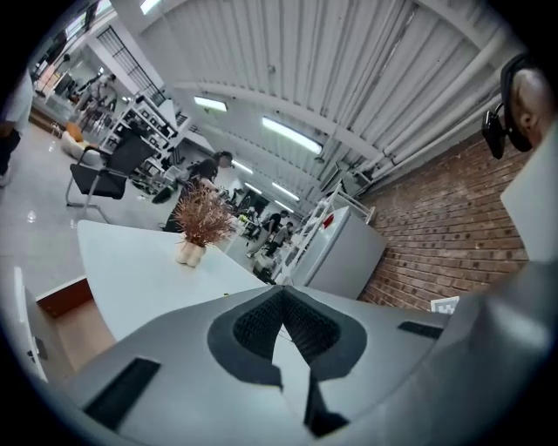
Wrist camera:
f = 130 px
Operator: Which is closer to the camera if you compare the point at x=251, y=125 and the point at x=188, y=305?
Robot: point at x=188, y=305
Operator: Is the separation between the point at x=398, y=198 and the camera under 3 feet? Yes or no?
Robot: no
Operator: Need depth of the point at x=173, y=282 from the camera. (in feet) Leave out the unit.
Robot: 0.9
Operator: Less than 2 feet from the camera: is that where the point at x=394, y=226 is? Yes or no?
Robot: no
Operator: Estimate the camera's range to the point at x=313, y=175. (in feet) Leave out the unit.
Robot: 12.0
Operator: What's the range from the camera to the point at x=327, y=201, in feet? Leave out the unit.
Robot: 5.9
Operator: Estimate the distance that separates the point at x=251, y=125 and the point at x=188, y=305. (in feet) Leave out the unit.
Robot: 12.6
